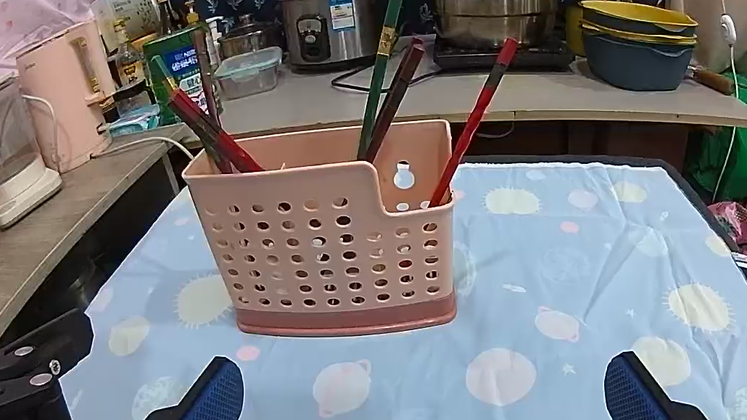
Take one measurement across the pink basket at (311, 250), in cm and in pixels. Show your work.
True size ~ 15.9 cm
Edge pixels: (314, 130), (331, 335)
Size in pixels = sqrt((331 - 314)**2 + (335 - 130)**2) = 206 px
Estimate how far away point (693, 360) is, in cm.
28.8
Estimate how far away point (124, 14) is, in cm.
91.7
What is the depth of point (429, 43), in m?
1.10
